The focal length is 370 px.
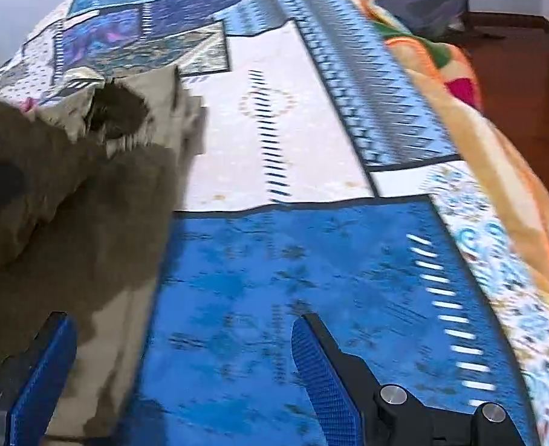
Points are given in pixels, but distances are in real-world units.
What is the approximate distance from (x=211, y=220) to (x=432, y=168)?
170mm

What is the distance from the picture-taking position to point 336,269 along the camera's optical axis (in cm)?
21.1

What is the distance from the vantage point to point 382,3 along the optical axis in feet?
4.391

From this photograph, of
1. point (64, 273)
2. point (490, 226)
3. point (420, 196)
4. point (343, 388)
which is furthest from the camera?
point (420, 196)

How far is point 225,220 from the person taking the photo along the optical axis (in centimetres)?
24.0

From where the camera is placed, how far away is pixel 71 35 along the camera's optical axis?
61.7 cm

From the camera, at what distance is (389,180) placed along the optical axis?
0.263 m

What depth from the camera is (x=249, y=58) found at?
41.0 cm

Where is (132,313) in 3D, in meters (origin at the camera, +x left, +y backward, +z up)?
(0.071, -0.177, -0.047)

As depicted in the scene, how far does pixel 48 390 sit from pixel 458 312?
18.7 centimetres

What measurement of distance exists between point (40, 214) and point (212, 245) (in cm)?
10.3

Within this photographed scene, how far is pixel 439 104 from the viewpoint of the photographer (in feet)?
1.016

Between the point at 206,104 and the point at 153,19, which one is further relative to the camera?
the point at 153,19

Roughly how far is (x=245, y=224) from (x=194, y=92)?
199 millimetres

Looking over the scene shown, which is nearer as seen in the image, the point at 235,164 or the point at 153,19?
the point at 235,164

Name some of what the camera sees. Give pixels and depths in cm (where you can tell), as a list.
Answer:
- orange blanket [520,189]
- bed cover [314,263]: 21.4 cm
- pants [49,214]

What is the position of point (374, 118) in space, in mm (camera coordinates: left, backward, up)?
(-91, -313, 90)

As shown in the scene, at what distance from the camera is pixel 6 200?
11.4 centimetres
